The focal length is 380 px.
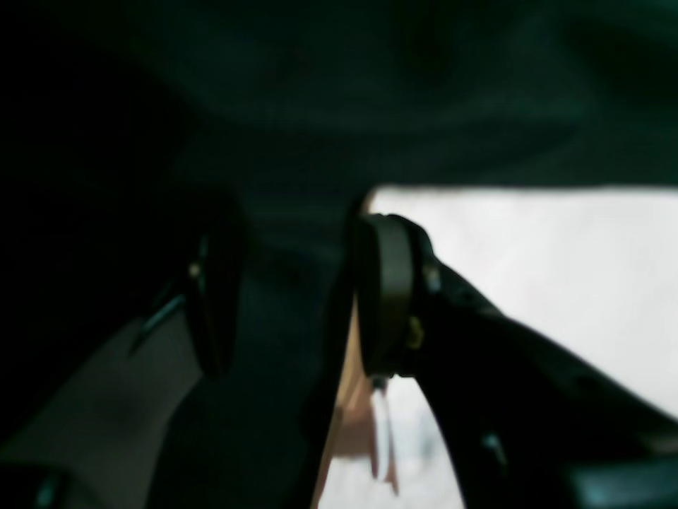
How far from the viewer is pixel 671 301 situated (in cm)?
16.9

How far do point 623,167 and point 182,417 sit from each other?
22.4 cm

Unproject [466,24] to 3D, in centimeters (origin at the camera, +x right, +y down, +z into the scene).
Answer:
(5.2, -9.5, 16.4)

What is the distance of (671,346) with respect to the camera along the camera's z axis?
169 mm

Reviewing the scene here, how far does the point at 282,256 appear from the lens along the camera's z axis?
0.560 ft

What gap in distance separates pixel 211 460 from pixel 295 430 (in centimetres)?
4.3

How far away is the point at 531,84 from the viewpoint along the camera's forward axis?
170 millimetres

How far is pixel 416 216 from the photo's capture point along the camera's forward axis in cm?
16.9

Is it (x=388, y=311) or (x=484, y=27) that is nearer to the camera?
(x=388, y=311)

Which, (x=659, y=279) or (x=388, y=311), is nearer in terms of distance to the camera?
(x=388, y=311)

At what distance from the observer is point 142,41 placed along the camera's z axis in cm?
16.0

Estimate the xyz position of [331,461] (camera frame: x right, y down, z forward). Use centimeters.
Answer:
(-0.4, 9.5, 17.4)

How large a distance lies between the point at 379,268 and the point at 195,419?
13.5cm

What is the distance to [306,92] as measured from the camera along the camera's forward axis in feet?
0.56

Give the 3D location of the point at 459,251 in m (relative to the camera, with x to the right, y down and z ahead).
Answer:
(0.051, -0.001, 0.169)

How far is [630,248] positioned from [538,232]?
0.04m

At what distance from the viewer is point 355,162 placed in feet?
0.56

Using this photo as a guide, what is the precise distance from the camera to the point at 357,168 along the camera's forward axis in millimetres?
171

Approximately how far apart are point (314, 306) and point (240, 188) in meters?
0.06

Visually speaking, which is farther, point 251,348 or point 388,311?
point 251,348
